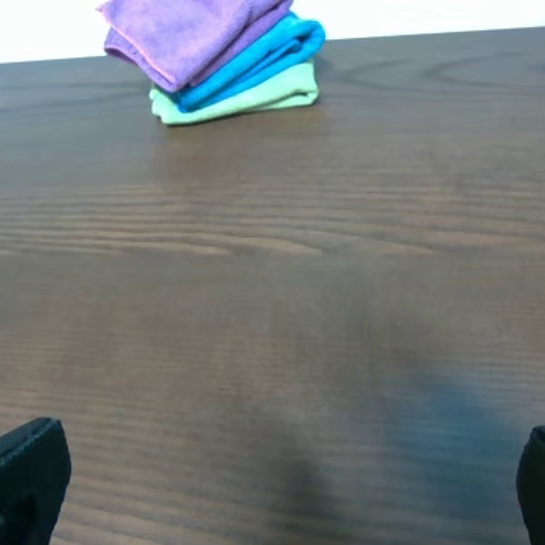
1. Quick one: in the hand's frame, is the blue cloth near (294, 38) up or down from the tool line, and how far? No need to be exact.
Up by 7 centimeters.
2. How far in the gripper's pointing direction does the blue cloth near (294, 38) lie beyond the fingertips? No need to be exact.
42 centimeters.
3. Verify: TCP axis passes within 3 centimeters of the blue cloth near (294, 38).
No.
